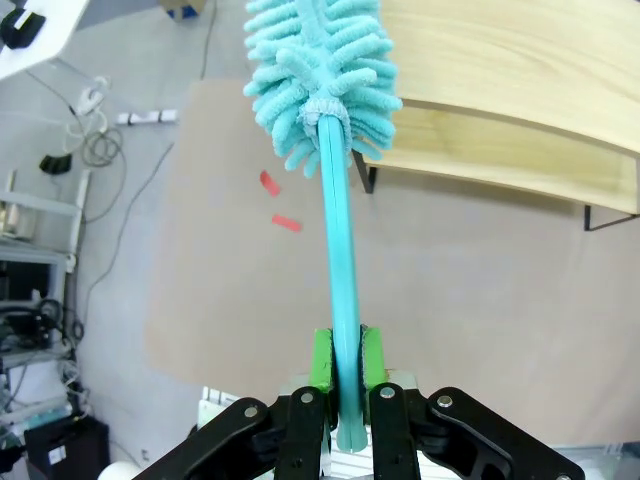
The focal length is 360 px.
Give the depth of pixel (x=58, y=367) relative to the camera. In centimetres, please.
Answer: 158.1 centimetres.
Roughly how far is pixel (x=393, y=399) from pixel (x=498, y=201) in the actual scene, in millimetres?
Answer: 545 millimetres.
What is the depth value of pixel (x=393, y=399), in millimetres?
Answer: 100 millimetres.
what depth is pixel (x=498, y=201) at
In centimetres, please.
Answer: 55.8 centimetres.
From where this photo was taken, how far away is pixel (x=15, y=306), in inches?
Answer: 50.8 inches.
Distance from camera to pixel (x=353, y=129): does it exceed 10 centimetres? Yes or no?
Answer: Yes.
